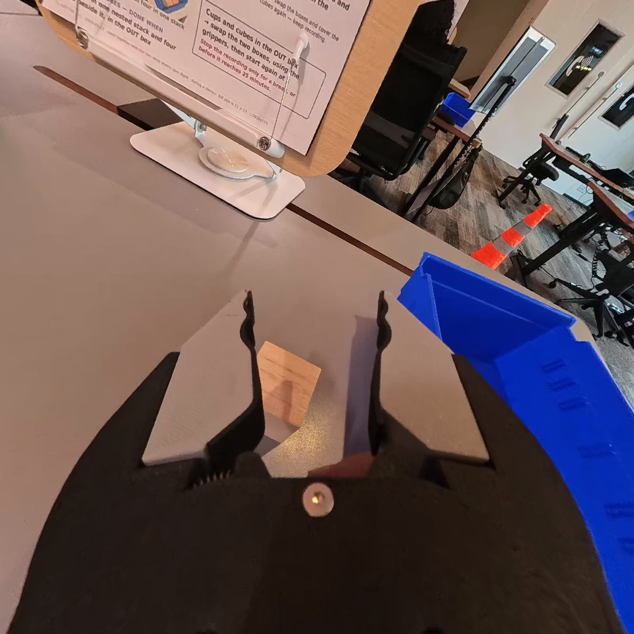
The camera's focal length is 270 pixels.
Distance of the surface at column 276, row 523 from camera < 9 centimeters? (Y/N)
Y
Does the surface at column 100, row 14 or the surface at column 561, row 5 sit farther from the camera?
surface at column 561, row 5
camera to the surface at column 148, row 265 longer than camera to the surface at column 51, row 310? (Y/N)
Y
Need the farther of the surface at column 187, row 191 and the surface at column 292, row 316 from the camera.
surface at column 187, row 191
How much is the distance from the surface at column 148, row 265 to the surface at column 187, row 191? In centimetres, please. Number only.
14.3
